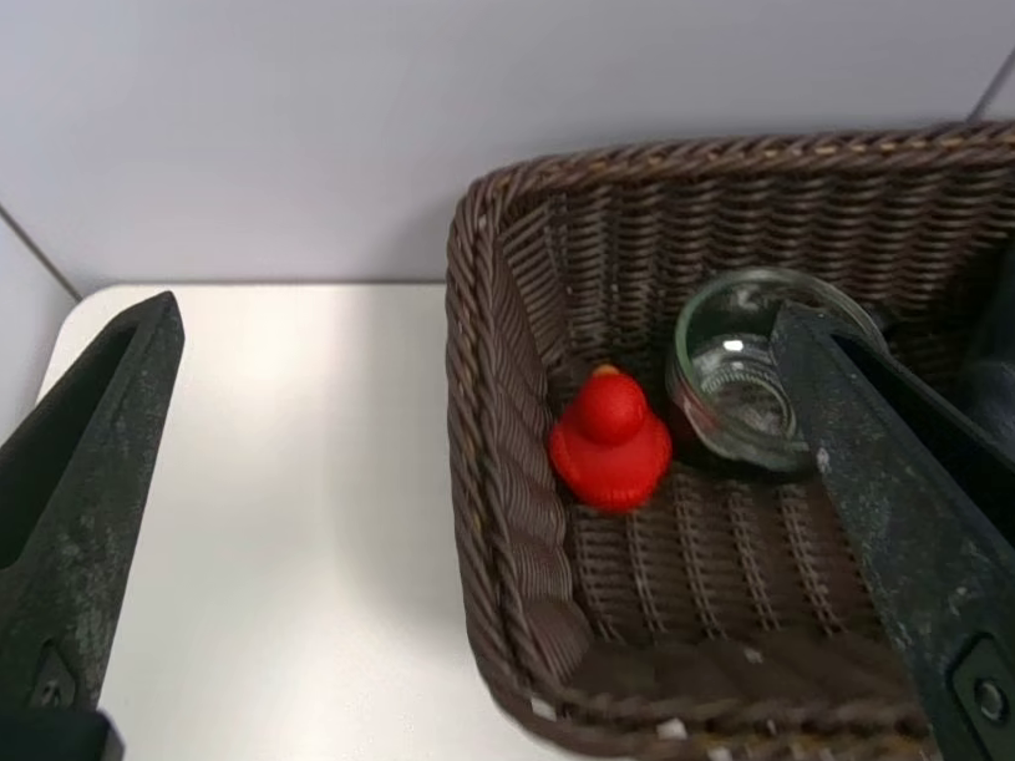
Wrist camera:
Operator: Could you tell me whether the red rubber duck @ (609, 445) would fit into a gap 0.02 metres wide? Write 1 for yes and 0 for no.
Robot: 0
